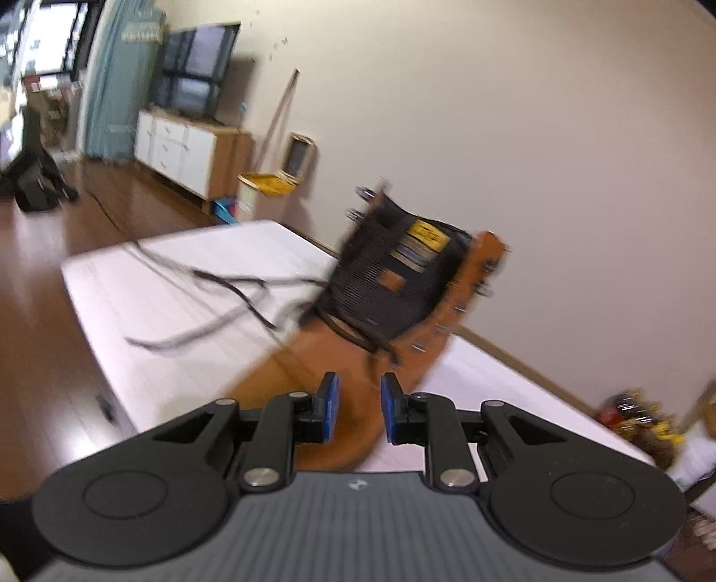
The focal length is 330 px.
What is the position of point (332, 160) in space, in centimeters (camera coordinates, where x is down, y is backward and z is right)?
(-86.4, -184.2, -15.5)

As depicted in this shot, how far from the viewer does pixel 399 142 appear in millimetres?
1617

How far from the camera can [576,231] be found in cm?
134.0

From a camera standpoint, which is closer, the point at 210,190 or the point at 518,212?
the point at 518,212

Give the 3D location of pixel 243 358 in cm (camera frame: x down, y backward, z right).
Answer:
(4.9, -29.5, -10.8)

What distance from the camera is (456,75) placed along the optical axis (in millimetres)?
1321

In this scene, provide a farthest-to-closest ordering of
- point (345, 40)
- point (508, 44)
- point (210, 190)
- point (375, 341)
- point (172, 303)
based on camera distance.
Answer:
point (210, 190)
point (345, 40)
point (508, 44)
point (172, 303)
point (375, 341)

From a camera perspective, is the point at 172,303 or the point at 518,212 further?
the point at 518,212

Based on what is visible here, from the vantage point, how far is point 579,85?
104.1 cm

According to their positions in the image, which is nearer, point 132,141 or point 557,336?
point 557,336

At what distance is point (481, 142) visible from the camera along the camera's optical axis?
1.416 m

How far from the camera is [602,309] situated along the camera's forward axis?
54.22 inches

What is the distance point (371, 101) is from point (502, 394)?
5.690ft

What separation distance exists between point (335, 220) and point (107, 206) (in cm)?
162.3

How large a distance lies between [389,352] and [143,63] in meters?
3.503

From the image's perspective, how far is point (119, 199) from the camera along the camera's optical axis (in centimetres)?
188.0

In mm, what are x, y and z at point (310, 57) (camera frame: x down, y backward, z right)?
(-1524, -1619, -298)

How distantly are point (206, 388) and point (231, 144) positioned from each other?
7.024 ft

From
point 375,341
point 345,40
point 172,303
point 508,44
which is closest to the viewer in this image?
point 375,341

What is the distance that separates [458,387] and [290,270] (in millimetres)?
276

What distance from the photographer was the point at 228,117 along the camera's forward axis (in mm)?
2076

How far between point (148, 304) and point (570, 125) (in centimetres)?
170.6

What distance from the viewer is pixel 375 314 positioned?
0.792 feet
